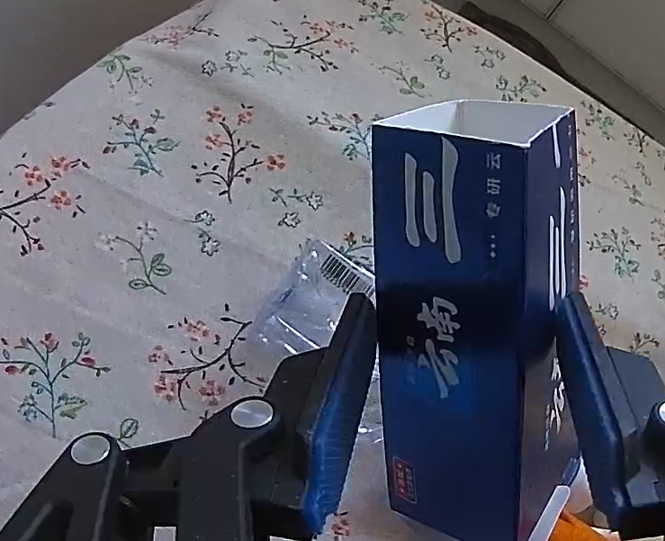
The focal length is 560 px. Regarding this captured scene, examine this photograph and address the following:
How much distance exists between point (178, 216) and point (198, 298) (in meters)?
0.04

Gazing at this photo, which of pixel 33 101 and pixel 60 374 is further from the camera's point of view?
pixel 33 101

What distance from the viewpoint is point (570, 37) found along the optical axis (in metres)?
0.87

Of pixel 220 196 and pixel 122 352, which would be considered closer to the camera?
pixel 122 352

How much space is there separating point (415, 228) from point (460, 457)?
51 millimetres

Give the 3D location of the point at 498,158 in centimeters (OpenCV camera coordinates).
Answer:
(2.8, -1.9, 8.9)

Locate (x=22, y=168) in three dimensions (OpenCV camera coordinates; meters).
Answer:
(-0.158, -0.041, 0.244)

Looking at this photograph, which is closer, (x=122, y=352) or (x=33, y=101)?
(x=122, y=352)

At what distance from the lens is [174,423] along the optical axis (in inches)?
8.79

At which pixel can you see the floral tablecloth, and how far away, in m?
[65, 260], 0.235 m

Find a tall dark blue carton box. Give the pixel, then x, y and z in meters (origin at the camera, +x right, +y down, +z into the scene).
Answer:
[443,215], at (0.020, -0.010, 0.098)

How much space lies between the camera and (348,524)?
0.23m

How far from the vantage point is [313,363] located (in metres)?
0.10

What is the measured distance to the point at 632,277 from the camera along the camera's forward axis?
0.35 metres

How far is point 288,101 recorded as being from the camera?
0.31 m

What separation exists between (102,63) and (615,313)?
0.35 m

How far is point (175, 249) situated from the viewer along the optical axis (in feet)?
0.85

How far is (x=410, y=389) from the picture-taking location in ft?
0.38

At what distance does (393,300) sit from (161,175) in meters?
0.20
